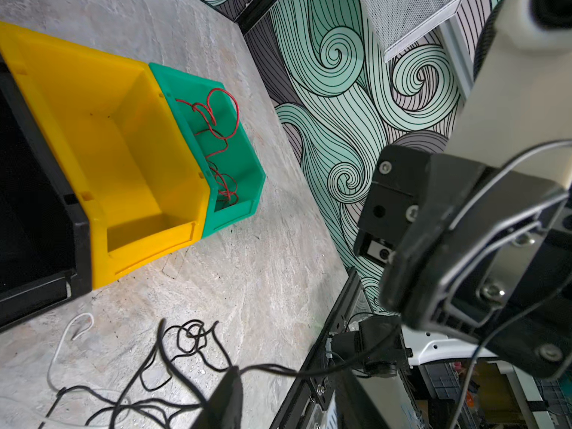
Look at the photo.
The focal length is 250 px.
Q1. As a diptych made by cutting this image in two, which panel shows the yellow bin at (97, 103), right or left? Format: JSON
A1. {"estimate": "left"}

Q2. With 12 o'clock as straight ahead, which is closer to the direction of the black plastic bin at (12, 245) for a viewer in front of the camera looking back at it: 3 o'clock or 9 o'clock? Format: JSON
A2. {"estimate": "3 o'clock"}

